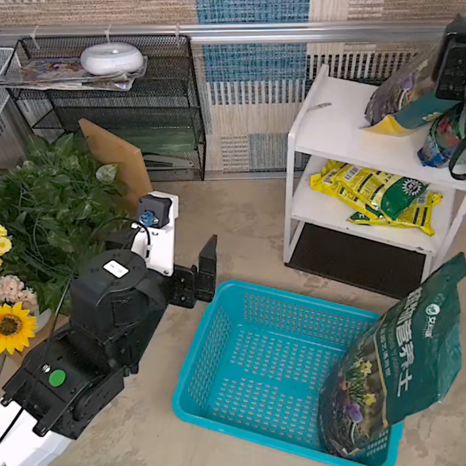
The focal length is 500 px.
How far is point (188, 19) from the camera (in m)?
0.950
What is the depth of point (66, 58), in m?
0.959
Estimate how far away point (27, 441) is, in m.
0.428
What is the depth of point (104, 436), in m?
0.849
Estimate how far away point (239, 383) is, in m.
0.902
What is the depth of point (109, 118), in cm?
112.3
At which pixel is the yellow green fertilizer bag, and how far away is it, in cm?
(362, 188), 88.6 cm
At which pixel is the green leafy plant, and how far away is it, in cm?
(53, 205), 83.8 cm
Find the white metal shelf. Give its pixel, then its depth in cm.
(361, 205), 89.1 cm
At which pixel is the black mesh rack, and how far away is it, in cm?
(161, 114), 112.9 cm
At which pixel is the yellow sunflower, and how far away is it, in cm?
(5, 328), 71.2 cm
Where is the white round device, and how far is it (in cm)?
(110, 58), 87.8 cm
